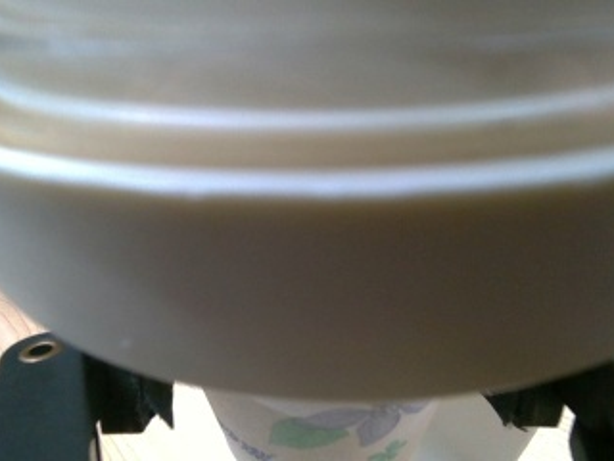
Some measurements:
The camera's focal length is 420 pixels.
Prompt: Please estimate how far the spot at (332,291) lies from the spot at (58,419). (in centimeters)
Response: 4.1 cm

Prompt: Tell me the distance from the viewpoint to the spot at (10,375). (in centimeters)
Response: 6.0 cm

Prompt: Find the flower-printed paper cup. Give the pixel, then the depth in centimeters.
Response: (325,433), 7.5 cm

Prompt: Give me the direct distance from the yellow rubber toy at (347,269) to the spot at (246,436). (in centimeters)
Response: Yellow rubber toy not found

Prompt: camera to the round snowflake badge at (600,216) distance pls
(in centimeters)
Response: Not visible

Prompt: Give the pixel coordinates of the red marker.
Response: Red marker not visible

